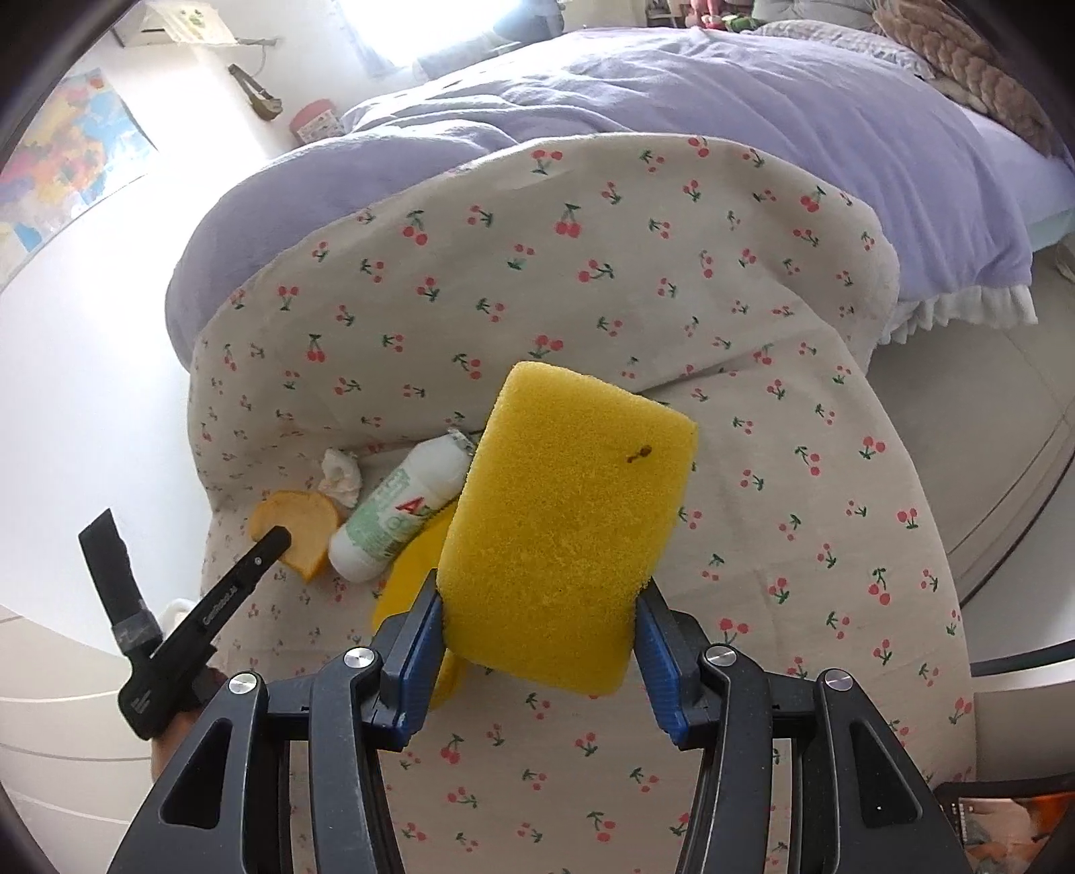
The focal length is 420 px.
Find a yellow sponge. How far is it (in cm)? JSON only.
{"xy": [565, 525], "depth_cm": 9.9}
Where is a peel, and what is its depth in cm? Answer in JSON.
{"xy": [303, 525], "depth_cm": 26.0}
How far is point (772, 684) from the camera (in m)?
0.068
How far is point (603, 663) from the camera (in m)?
0.102
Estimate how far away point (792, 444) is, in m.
0.195
